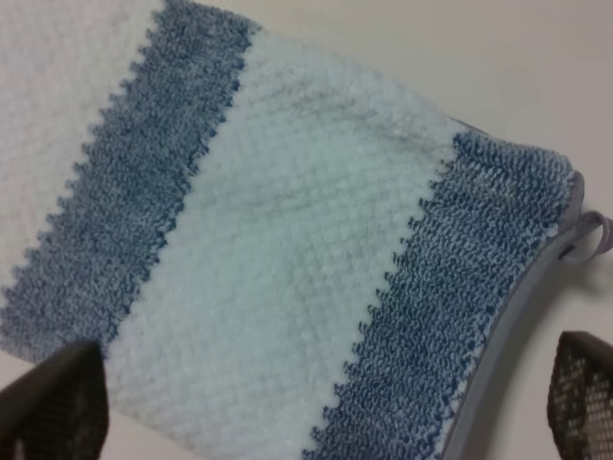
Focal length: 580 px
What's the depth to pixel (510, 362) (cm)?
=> around 25.5 cm
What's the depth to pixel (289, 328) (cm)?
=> around 22.6 cm
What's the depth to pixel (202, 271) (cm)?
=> around 23.4 cm
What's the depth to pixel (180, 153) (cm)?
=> around 23.7 cm
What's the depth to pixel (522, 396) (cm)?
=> around 25.3 cm
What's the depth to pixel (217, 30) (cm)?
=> around 24.1 cm
